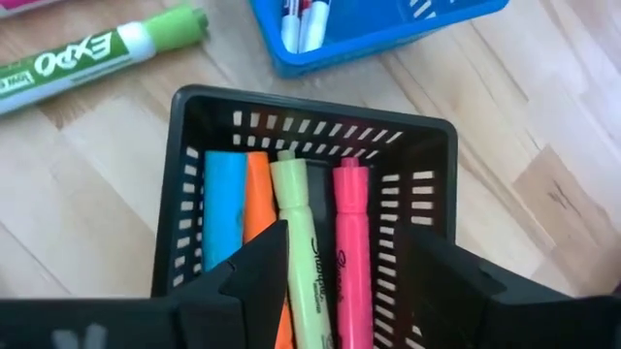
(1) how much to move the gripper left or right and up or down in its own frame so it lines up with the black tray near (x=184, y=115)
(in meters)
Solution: 0.056 meters left, 0.037 meters up
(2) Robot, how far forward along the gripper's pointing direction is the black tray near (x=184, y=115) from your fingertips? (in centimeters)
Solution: 1.5 centimeters
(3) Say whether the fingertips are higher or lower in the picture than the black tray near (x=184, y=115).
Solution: lower
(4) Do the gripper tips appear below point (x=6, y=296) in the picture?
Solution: no
